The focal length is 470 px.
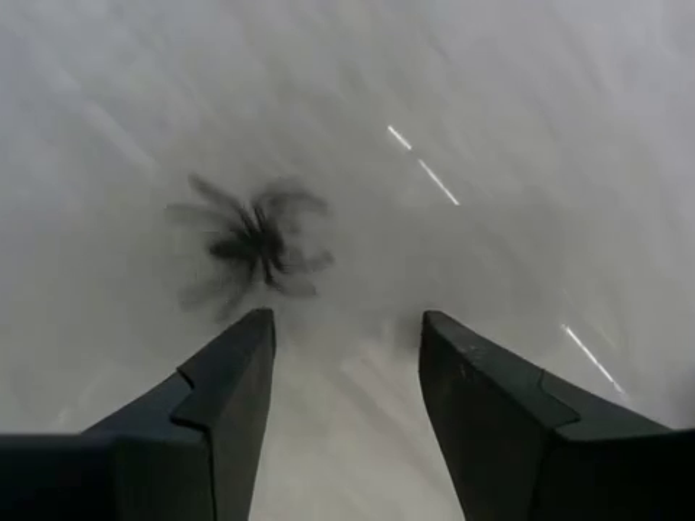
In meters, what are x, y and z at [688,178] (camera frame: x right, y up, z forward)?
(0.069, 0.017, 0.102)

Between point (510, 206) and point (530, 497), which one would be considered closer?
point (530, 497)

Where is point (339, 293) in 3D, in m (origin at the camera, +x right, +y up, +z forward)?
(-0.002, -0.007, 0.100)

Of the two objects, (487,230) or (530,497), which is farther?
(487,230)

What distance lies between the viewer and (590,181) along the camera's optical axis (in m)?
0.100

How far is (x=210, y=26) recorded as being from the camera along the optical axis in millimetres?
85

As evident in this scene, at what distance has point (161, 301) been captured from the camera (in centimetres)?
9.6

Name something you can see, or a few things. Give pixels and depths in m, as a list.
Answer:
- black spider (257, 245): 0.096 m

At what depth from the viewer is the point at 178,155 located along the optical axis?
90 mm

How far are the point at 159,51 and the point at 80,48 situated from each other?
0.015 m

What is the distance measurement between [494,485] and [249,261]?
0.196 feet

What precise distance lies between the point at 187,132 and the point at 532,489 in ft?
0.272

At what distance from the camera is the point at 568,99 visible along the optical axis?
9.5 cm

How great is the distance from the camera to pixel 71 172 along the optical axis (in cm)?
8.8

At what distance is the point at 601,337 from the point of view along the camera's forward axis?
0.355ft

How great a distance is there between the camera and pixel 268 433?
0.106 metres

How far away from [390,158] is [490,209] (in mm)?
23
